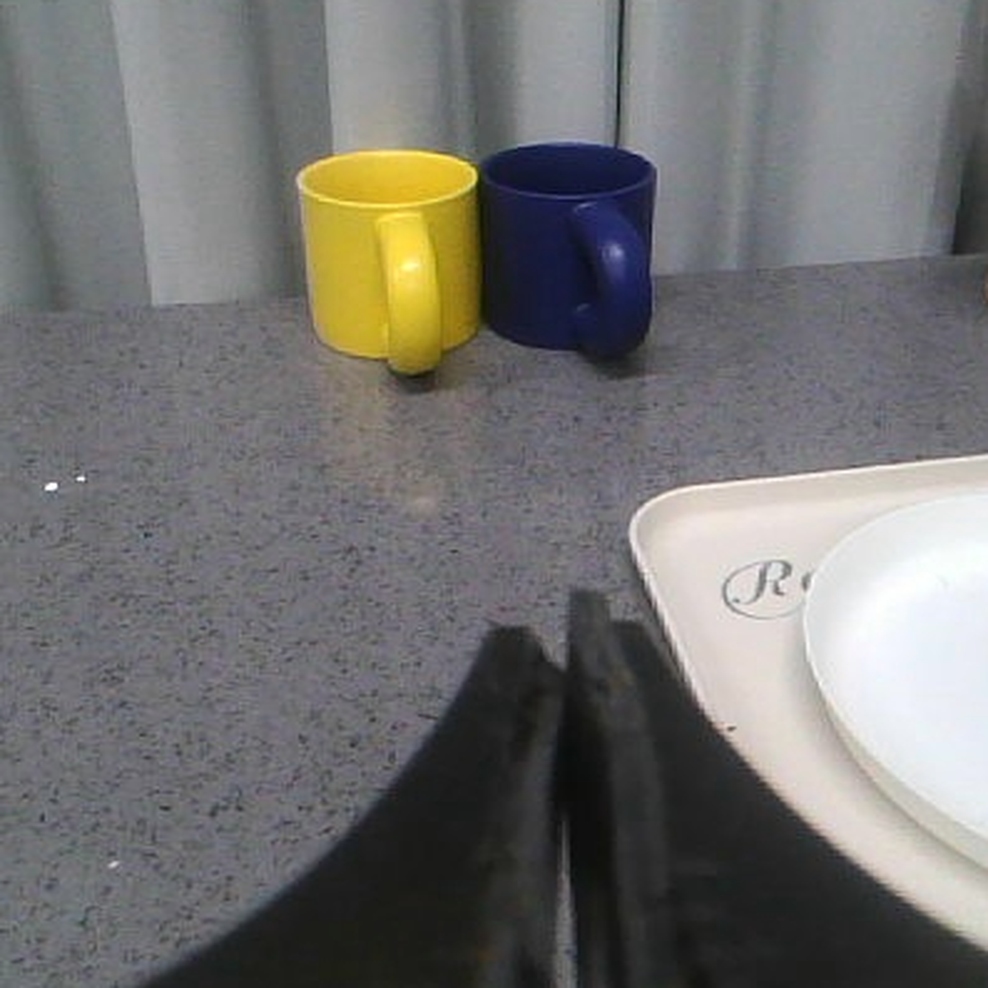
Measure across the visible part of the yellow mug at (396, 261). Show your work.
Real size ~ 8.4 cm
Edge pixels: (307, 265), (479, 259)
Size in pixels = sqrt((479 - 307)**2 + (265 - 259)**2) = 172 px
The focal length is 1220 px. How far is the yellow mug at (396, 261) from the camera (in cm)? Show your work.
Distance = focal length * real size / size in pixels = 1220 * 8.4 / 172 = 59.6 cm
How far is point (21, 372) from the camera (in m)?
0.59
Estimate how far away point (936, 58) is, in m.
0.66
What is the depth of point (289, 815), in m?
0.35
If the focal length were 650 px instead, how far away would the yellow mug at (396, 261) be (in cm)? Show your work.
Distance = focal length * real size / size in pixels = 650 * 8.4 / 172 = 31.7 cm
